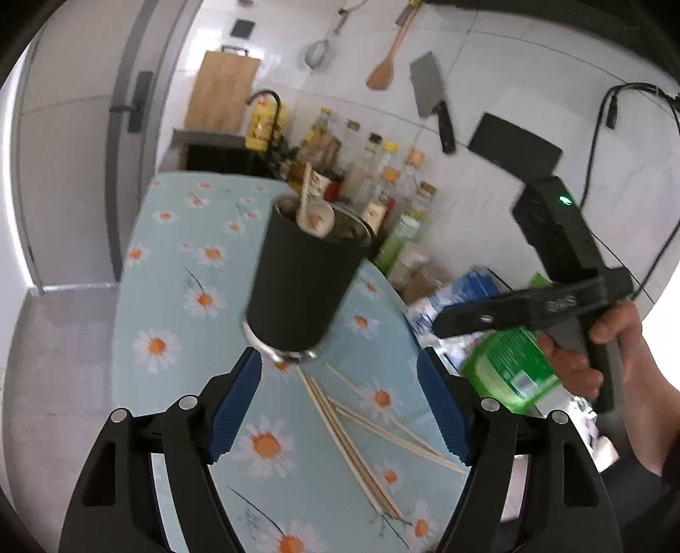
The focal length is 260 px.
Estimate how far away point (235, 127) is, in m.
0.936
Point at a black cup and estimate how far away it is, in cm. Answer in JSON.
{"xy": [305, 273], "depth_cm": 23.0}
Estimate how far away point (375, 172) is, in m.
0.557
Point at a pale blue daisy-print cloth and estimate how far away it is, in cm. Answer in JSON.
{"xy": [289, 490], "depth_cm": 18.1}
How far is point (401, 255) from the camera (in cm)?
47.9
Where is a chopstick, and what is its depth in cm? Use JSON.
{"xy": [350, 385], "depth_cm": 30.4}
